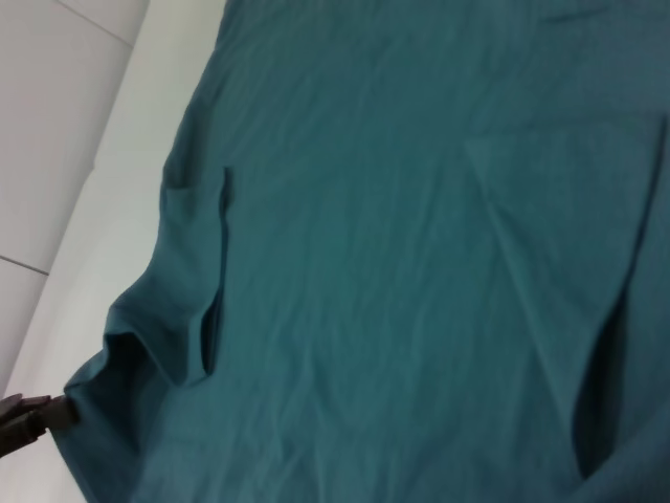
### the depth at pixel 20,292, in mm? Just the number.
876

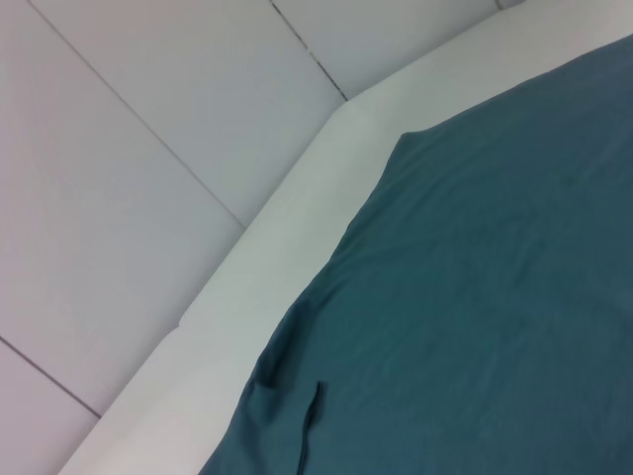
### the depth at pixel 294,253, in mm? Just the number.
787

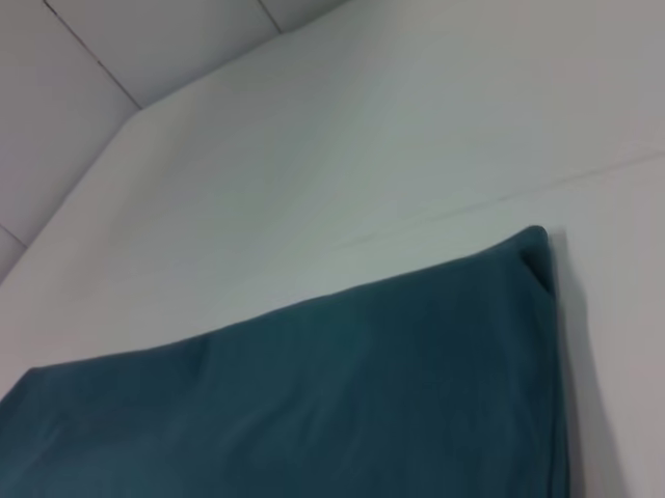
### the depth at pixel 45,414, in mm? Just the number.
573

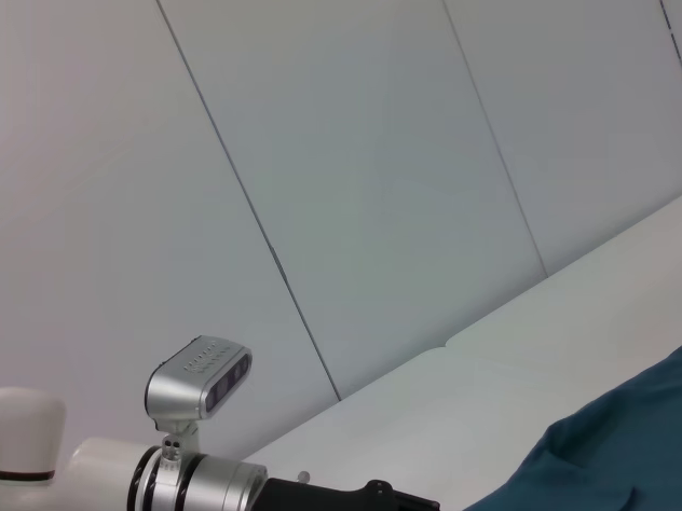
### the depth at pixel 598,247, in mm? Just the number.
1051

